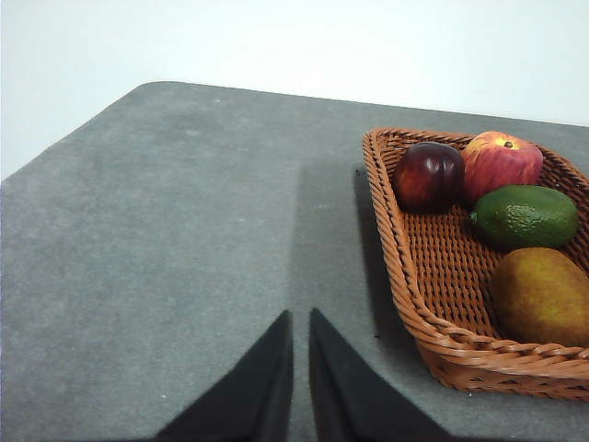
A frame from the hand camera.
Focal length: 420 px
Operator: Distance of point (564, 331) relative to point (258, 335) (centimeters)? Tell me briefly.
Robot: Around 17.8 centimeters, point to point.
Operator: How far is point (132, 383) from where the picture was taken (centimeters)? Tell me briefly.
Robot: The depth is 22.7 centimeters.
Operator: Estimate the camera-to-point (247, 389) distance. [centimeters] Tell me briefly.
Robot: Depth: 8.0 centimeters.
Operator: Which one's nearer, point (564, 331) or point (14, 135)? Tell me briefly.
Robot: The nearer one is point (564, 331).
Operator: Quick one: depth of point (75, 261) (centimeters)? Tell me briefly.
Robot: I'd say 30.5 centimeters.
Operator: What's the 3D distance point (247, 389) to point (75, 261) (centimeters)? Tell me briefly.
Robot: Just about 27.2 centimeters.
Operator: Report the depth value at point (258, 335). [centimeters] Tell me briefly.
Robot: Depth: 26.3 centimeters.
